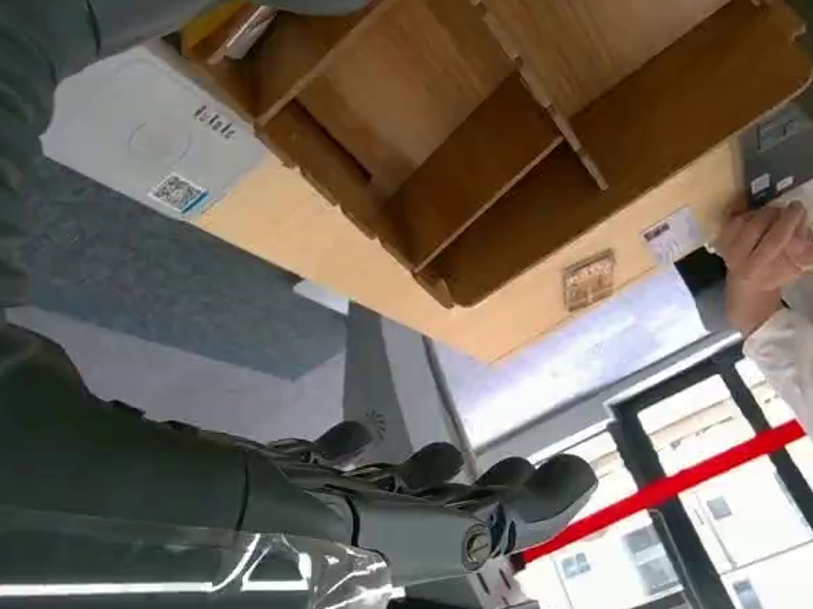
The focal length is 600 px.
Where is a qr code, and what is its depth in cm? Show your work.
Location: (175, 192)
Edge pixels: (161, 183), (199, 205)
Span in the image = √((199 - 161)² + (205 - 183)²) = 44 px
Physical span ≈ 2.3 cm
Depth = focal length × physical span / span in the image = 600 × 2.3 / 44 = 31.4 cm
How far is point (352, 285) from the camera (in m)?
0.51
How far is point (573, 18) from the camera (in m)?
0.28
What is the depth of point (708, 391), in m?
3.50
